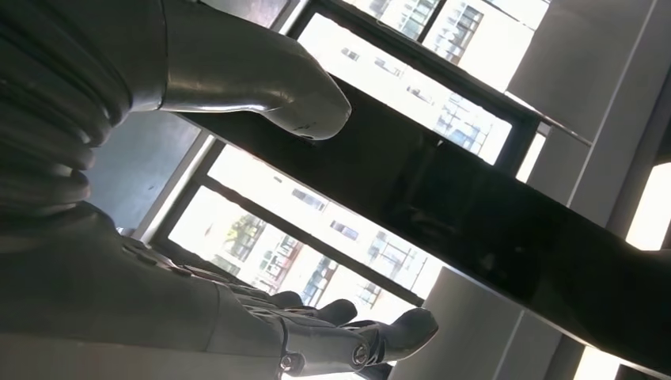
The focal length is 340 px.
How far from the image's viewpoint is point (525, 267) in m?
0.420

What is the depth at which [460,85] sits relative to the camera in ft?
9.948

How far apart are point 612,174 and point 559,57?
1.118m

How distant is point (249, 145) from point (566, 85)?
345.0 cm

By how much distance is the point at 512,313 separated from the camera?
7.513 ft

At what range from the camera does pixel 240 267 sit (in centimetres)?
268.8

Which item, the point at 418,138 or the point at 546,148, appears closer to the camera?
the point at 418,138

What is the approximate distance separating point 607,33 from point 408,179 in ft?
12.307

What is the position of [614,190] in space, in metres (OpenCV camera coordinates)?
(2.256, -0.035, 2.728)

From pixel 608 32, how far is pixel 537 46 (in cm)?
62.8

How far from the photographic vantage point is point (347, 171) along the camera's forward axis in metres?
0.420

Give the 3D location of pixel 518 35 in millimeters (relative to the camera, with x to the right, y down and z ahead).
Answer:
(1672, -1455, 3082)

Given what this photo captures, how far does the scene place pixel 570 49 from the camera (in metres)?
3.006

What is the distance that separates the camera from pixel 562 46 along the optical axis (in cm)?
301.1

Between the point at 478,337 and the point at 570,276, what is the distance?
2.133 metres

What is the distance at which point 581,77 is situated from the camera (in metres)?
2.976

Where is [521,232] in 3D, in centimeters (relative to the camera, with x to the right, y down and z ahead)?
(23.3, 4.7, 42.4)

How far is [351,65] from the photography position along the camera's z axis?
124.57 inches

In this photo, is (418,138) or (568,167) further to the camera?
(568,167)

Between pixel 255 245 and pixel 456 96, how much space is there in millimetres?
2184

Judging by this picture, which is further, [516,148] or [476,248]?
[516,148]
